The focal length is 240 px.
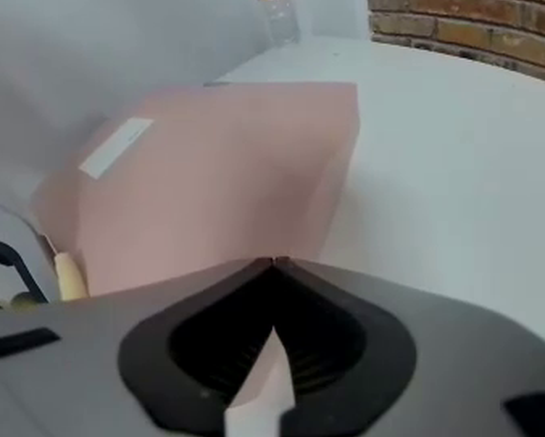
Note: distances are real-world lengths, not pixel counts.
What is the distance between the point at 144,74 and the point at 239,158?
41.4cm

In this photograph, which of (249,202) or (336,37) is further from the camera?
(336,37)

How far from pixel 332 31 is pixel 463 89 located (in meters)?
0.366

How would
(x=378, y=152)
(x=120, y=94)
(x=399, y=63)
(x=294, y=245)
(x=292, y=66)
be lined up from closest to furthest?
(x=294, y=245), (x=378, y=152), (x=399, y=63), (x=292, y=66), (x=120, y=94)

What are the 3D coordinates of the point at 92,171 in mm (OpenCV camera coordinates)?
(-190, -38, 223)

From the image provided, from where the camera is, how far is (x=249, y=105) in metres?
0.190

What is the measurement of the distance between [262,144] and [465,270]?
16.3 cm

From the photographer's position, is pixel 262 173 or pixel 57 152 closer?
pixel 262 173

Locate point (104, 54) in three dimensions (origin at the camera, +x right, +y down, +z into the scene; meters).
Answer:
(-0.325, -0.284, 0.332)

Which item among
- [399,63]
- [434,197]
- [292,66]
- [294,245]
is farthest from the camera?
[292,66]

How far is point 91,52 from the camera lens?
1.038ft

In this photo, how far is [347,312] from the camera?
0.073 meters

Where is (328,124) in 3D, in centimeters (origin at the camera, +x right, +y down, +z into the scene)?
(4.1, -6.6, 16.4)

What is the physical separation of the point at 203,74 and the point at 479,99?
52.0 centimetres

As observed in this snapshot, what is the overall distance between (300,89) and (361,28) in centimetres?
49.8

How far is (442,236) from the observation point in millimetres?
158

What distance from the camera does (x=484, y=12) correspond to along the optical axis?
260 mm

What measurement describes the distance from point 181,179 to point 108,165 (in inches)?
4.50

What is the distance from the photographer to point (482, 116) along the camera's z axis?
190 mm

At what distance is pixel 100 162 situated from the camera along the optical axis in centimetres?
23.0

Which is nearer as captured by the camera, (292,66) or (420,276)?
(420,276)

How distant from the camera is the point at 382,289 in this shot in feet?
0.282

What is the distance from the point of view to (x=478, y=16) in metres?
0.277
